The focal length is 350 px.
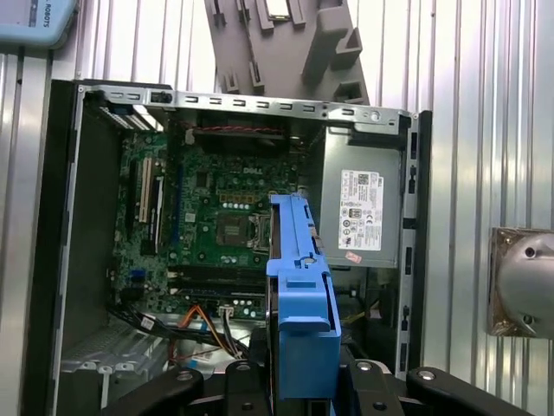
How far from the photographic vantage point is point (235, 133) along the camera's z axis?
332 mm

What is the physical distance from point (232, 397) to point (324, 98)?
46.7cm

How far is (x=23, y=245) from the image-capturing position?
47.4 cm

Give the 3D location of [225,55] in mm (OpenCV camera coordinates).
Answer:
(-71, -226, 494)

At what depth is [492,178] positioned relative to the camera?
1.700ft

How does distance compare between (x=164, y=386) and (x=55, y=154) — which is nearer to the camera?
(x=164, y=386)

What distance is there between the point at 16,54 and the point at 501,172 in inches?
28.92

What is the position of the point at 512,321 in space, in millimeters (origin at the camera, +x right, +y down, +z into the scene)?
(345, 159, 492)

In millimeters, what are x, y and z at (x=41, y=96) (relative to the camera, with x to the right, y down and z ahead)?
(-333, -164, 484)

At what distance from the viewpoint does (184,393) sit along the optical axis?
10.0 centimetres

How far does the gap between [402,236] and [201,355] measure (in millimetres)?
274

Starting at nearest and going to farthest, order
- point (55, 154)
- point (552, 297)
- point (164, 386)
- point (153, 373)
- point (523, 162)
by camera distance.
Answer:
point (164, 386), point (55, 154), point (153, 373), point (552, 297), point (523, 162)

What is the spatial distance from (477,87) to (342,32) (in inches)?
11.34

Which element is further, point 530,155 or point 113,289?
point 530,155

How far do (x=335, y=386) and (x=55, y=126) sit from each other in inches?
12.69

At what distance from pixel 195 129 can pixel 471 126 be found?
42.3cm

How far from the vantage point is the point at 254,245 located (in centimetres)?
46.7

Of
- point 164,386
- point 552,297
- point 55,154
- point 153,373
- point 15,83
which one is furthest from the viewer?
point 15,83

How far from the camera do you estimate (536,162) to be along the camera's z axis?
52.2 cm

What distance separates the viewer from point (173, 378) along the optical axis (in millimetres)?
105

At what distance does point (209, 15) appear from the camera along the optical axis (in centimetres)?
49.5

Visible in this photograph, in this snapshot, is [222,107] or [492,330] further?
[492,330]

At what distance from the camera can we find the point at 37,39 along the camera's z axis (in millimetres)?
453
